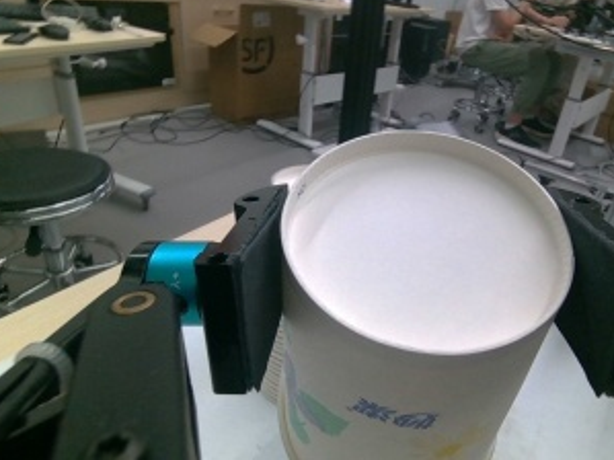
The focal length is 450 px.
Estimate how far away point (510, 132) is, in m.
2.956
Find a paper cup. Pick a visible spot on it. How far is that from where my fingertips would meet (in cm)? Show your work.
Where the fingertips would meet: at (409, 242), depth ≈ 11.4 cm
Paper cup: at (430, 263), depth ≈ 8.7 cm
Ahead = object depth - fingertip depth = 8.7 - 11.4 = -2.7 cm
Right of the fingertips ≈ 0.2 cm
Down from the fingertips ≈ 0.2 cm
Distance = √(ahead² + right² + down²) = √((-2.7)² + 0.2² + 0.2²) = 2.7 cm
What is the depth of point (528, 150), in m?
2.701
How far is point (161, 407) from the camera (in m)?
0.050
